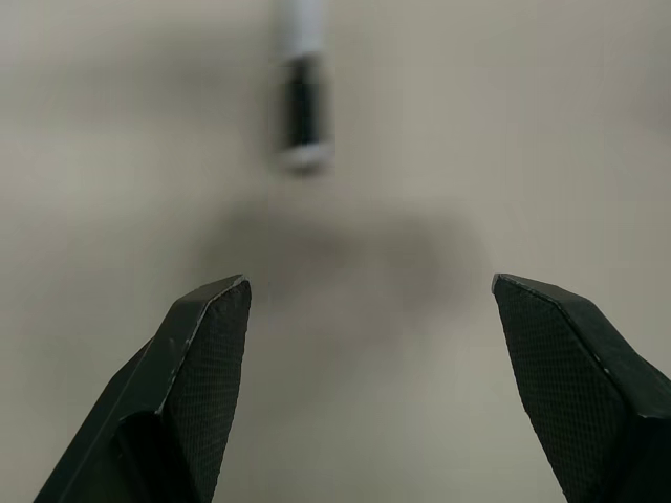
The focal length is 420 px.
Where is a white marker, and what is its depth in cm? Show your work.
Position in the image: (306, 141)
Edge pixels: (286, 85), (321, 85)
Size in pixels = 321 - 286 = 35 px
True size: about 1.2 cm
Distance from the camera = focal length * true size / size in pixels = 420 * 1.2 / 35 = 14.4 cm
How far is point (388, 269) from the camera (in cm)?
13.6
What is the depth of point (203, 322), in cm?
7.2
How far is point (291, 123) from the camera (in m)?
0.140
